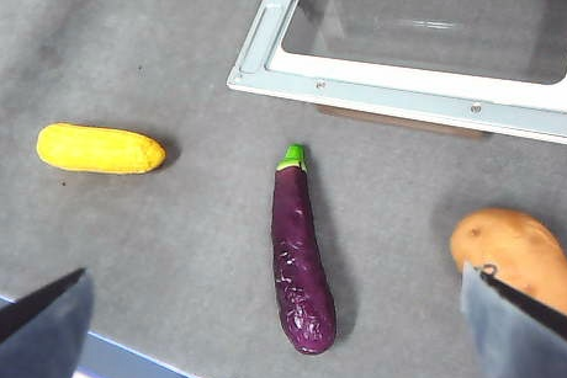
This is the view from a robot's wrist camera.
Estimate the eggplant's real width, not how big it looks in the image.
4 cm.
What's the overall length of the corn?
12 cm.
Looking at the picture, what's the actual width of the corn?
4 cm.
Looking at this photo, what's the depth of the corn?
49 cm.
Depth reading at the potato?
34 cm.
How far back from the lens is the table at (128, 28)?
59 cm.
